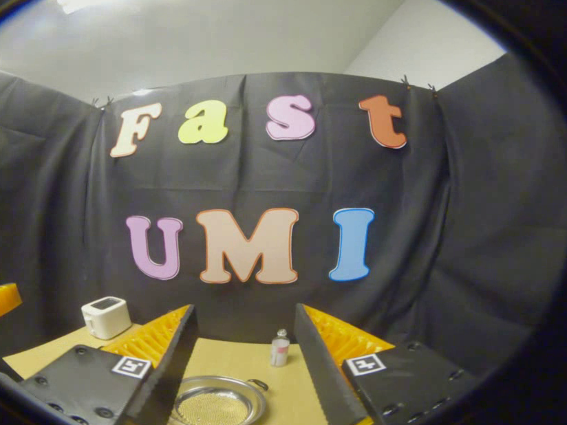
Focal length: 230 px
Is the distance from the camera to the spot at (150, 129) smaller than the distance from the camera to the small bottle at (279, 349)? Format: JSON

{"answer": false}

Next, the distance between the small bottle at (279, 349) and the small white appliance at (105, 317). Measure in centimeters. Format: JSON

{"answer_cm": 67.5}

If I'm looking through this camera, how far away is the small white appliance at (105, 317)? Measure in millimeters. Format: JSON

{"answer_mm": 549}

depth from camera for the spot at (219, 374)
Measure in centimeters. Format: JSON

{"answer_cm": 53.8}

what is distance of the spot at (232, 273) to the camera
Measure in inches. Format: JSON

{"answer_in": 30.4}

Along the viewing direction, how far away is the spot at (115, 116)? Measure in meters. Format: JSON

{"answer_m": 0.783}

